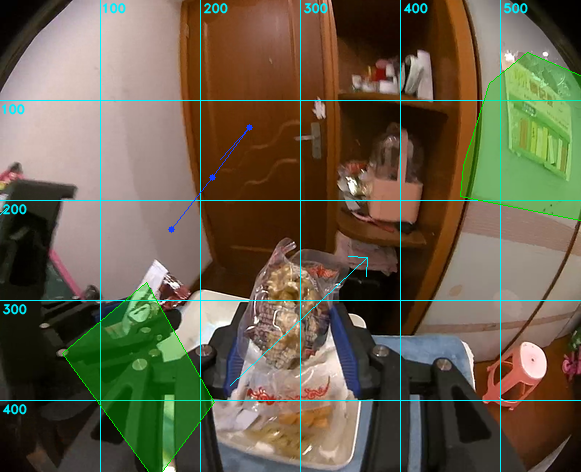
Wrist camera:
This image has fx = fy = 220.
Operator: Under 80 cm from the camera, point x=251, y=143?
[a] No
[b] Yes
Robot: a
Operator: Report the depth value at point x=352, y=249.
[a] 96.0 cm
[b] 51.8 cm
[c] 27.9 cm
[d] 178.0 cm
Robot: a
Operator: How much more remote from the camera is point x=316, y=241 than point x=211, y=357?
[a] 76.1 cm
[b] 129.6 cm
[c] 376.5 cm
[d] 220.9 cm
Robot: b
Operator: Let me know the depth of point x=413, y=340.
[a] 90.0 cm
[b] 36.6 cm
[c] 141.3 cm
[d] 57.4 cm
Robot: b
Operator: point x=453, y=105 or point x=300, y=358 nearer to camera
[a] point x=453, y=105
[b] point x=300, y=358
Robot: b
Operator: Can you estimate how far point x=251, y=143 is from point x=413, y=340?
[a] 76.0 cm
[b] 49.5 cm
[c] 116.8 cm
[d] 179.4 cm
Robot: c
